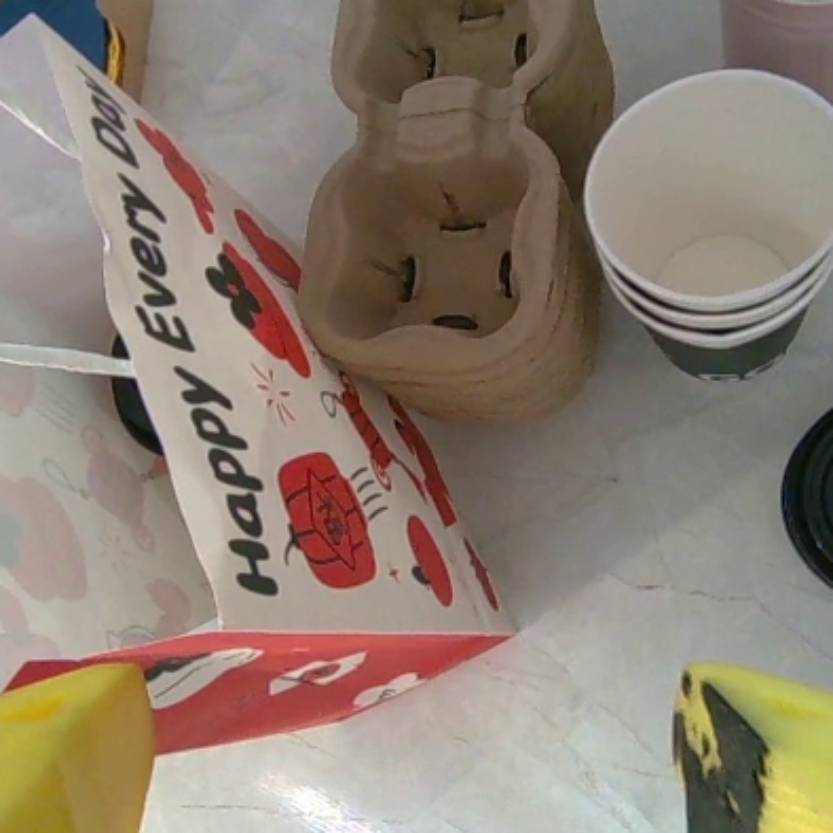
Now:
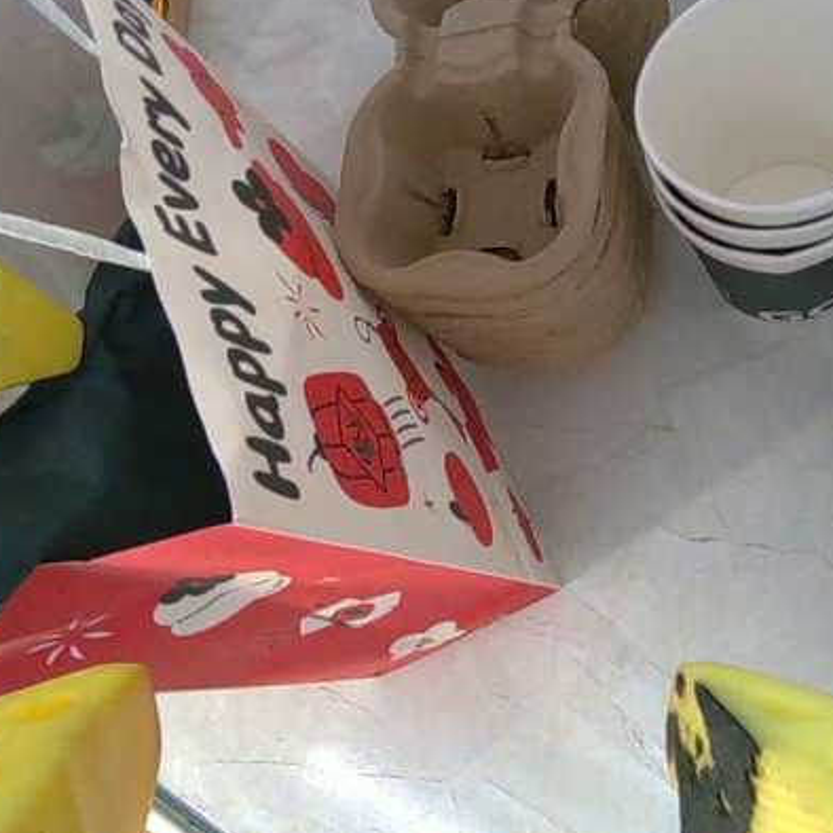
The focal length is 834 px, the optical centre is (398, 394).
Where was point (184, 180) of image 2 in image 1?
[162, 276]
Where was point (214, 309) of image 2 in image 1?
[194, 410]
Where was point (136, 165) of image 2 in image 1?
[117, 267]
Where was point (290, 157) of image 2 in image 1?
[255, 225]
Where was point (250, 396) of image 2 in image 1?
[231, 497]
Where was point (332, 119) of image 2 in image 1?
[291, 169]
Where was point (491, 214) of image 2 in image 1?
[449, 282]
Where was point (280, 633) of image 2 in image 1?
[250, 695]
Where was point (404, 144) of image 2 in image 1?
[366, 216]
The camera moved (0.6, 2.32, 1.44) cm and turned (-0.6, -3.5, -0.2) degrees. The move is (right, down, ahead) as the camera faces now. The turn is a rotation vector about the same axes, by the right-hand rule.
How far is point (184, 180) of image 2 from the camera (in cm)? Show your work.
In image 1: (162, 276)
Lens distortion: small
Without the rotation = (162, 276) rotated by (0.6, 3.5, 0.2) degrees = (216, 268)
Parallax in y = 268 − 180 = 88 px
Pixels from centre = 268 − 394 = -126 px
Depth = (focal length × move down − pixels from centre × move ahead) / parallax = (834 × 2.32 − (-126) × 1.44) / 88 = (1934.88 − (-181.44)) / 88 = 2116.32 / 88 = 24.0 cm
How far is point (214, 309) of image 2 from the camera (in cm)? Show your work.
In image 1: (194, 410)
Lens distortion: small
Without the rotation = (194, 410) rotated by (0.6, 3.5, 0.2) degrees = (247, 400)
Parallax in y = 400 − 309 = 91 px
Pixels from centre = 400 − 394 = 6 px
Depth = (focal length × move down − pixels from centre × move ahead) / parallax = (834 × 2.32 − 6 × 1.44) / 91 = (1934.88 − 8.64) / 91 = 1926.24 / 91 = 21.2 cm
